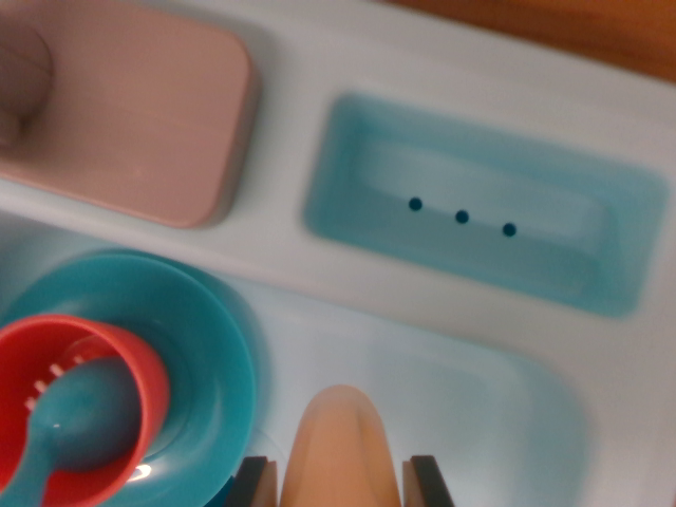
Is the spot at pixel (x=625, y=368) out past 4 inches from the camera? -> yes
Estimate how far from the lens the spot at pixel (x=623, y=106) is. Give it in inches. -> 6.7 inches
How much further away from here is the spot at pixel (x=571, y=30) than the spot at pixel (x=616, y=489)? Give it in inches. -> 3.7 inches
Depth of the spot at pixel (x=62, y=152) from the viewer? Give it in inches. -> 6.3 inches
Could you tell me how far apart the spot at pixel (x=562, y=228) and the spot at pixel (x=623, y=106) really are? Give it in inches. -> 2.0 inches
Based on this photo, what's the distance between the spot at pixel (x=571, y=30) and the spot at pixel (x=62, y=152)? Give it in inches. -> 8.1 inches
